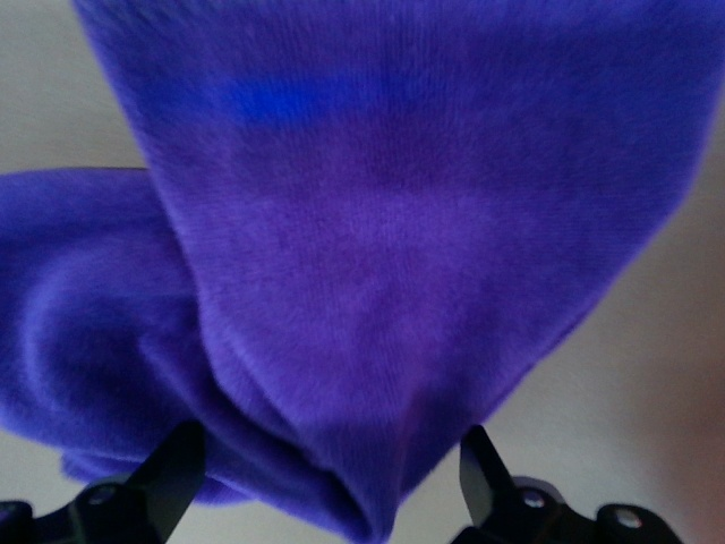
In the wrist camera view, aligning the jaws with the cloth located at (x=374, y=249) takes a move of 13 millimeters to the right and 71 millimeters up.
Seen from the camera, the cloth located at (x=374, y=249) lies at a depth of 113 millimeters.
